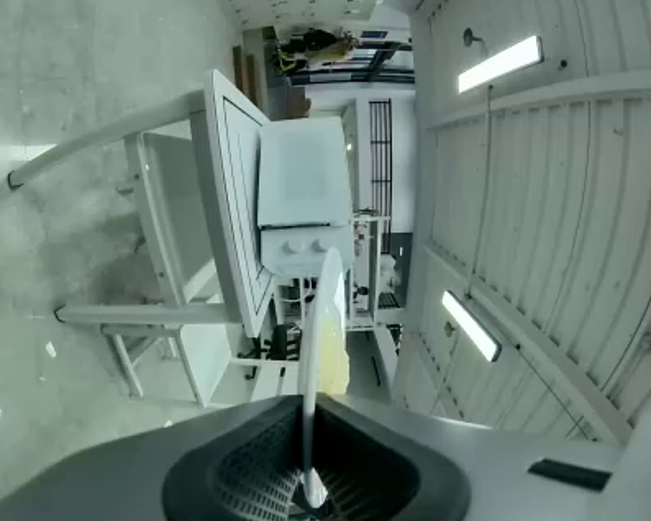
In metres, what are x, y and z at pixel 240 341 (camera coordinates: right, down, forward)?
(-0.929, 0.890, 2.526)

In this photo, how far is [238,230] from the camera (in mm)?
500

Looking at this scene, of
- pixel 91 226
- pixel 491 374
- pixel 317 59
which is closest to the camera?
pixel 91 226

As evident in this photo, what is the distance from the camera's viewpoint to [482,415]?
2.538m

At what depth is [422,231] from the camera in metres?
4.109

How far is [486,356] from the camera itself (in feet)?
6.862

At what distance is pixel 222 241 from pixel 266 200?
180 millimetres

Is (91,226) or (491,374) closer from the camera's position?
(91,226)

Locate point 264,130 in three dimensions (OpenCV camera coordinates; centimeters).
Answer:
(-17.7, -39.5, 68.9)

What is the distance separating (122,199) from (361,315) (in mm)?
4076

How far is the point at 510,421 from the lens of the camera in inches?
79.99

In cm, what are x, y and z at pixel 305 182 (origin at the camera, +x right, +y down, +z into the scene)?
(-5.0, -20.5, 63.5)

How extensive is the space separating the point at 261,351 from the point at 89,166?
8.116ft

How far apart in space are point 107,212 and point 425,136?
4.053 metres

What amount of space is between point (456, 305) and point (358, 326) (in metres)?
1.941

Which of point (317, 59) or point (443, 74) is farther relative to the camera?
point (317, 59)

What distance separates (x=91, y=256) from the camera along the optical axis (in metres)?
0.766

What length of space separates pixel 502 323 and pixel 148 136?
10.304 feet

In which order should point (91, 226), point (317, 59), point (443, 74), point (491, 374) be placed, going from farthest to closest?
point (317, 59)
point (443, 74)
point (491, 374)
point (91, 226)

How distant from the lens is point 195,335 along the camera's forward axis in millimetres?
872

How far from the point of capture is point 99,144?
41.4cm

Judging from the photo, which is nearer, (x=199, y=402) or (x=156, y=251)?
(x=156, y=251)

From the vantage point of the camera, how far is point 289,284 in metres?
4.086
